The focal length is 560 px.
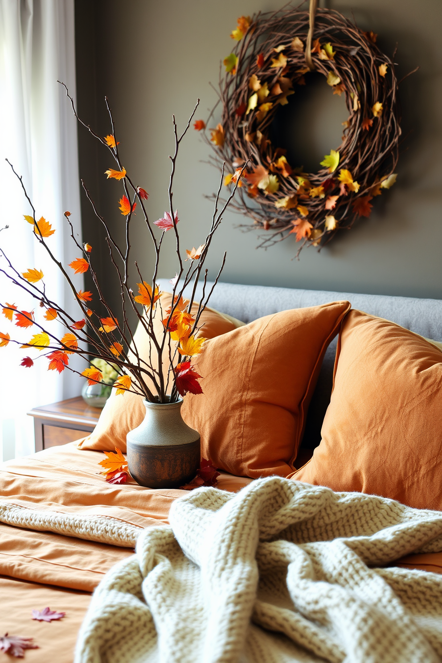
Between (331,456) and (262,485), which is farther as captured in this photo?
(331,456)

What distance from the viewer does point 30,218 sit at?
3.98ft

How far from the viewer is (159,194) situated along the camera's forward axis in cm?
256

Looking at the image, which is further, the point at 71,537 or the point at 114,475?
the point at 114,475

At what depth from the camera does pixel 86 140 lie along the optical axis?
8.86 feet

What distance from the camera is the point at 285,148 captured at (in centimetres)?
217

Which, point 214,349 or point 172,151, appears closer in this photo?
point 214,349

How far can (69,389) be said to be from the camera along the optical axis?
2.62 m

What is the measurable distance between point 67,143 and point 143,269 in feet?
2.14

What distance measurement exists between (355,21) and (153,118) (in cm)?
97

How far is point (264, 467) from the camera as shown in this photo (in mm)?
1492

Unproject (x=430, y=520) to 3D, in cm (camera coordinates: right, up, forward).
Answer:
(37, -33, 99)

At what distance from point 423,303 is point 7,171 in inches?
67.2

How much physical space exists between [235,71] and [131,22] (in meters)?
0.71

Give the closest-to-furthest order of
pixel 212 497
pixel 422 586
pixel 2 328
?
pixel 422 586 → pixel 212 497 → pixel 2 328

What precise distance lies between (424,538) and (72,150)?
2.20 m

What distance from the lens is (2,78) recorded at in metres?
2.29

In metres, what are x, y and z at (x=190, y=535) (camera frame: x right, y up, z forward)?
(-0.05, -0.33, 0.92)

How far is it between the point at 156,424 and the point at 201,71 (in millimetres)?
1647

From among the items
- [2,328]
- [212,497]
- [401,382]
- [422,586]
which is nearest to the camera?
[422,586]

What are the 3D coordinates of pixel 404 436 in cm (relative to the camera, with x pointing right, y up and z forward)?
(40, -23, 124)

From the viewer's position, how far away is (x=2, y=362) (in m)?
2.34

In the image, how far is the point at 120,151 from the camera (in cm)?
268
